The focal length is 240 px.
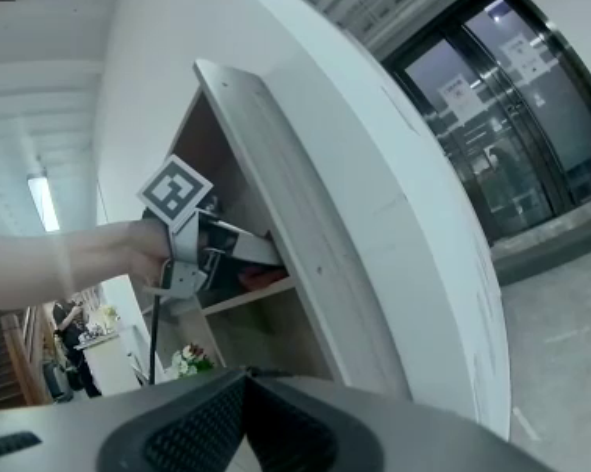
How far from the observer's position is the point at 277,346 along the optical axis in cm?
48.3

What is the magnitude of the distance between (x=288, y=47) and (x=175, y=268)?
379 millimetres

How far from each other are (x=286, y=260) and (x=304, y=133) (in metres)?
0.21

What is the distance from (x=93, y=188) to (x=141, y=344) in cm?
187.1

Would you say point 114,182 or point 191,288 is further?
point 114,182

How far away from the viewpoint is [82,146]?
171.6 centimetres

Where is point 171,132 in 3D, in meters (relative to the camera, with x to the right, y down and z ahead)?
(-0.372, -0.332, 0.633)

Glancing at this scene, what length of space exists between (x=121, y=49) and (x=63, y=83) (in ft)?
2.96

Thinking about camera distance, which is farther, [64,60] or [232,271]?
[64,60]

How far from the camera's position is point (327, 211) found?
0.32 meters

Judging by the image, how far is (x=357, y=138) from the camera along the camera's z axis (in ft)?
1.00

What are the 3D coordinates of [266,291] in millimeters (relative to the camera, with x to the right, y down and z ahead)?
(-33, 67, 276)

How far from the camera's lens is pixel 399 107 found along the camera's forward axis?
390 mm

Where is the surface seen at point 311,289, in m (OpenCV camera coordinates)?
(0.018, 0.055, 0.241)

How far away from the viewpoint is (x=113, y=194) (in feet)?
4.32

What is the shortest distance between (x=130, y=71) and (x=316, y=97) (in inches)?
41.80

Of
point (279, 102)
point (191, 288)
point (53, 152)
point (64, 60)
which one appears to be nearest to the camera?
point (191, 288)

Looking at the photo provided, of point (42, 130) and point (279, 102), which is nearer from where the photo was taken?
point (279, 102)

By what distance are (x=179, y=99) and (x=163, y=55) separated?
8.70 inches

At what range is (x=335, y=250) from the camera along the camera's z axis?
0.29 metres

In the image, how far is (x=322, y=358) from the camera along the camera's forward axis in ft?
1.40

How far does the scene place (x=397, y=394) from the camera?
282 mm

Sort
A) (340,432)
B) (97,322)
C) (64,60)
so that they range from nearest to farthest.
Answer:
(340,432), (64,60), (97,322)
